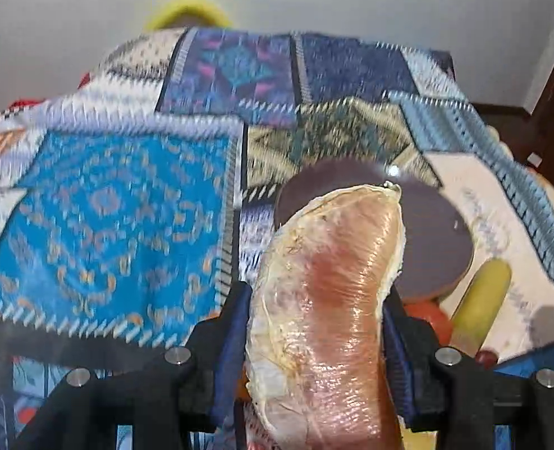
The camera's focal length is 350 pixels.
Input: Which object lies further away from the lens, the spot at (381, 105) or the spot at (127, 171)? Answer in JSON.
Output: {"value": "spot at (381, 105)"}
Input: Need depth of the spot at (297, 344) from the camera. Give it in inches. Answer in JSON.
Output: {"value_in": 3.7}
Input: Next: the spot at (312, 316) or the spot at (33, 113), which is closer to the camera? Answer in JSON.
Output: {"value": "spot at (312, 316)"}
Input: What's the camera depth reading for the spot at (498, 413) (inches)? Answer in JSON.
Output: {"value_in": 2.3}
